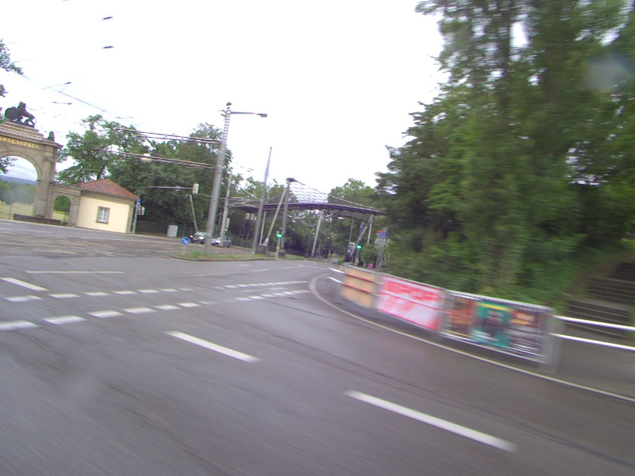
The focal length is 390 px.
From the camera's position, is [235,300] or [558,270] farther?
[558,270]

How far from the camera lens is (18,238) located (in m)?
17.8

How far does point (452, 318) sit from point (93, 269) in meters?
10.1

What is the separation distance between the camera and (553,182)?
504 inches

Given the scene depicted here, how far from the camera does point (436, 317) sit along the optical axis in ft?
27.5

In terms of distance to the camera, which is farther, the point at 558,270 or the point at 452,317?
the point at 558,270

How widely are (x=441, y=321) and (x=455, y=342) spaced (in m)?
0.54

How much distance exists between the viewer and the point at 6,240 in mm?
15872

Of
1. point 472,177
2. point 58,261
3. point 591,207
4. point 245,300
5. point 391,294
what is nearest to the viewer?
point 391,294

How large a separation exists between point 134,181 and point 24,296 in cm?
4738

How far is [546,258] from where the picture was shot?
1434 cm

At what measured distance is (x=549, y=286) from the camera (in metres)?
14.3

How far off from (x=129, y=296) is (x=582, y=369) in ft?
29.7

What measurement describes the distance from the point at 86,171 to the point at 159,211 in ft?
54.0

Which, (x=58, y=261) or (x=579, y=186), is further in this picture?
(x=579, y=186)

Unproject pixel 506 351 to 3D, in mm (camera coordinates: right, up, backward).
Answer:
(3505, -2025, -7301)

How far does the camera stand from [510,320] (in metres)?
7.33

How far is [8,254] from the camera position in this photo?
40.0ft

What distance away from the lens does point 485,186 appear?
13.8m

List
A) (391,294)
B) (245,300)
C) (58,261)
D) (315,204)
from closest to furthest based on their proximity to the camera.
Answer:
(391,294), (245,300), (58,261), (315,204)

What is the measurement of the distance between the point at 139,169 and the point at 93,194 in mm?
8246

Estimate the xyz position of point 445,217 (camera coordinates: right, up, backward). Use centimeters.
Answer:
(652, 98, -2029)

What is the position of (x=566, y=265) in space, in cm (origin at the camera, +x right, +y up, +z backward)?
(1048, -112, -1679)
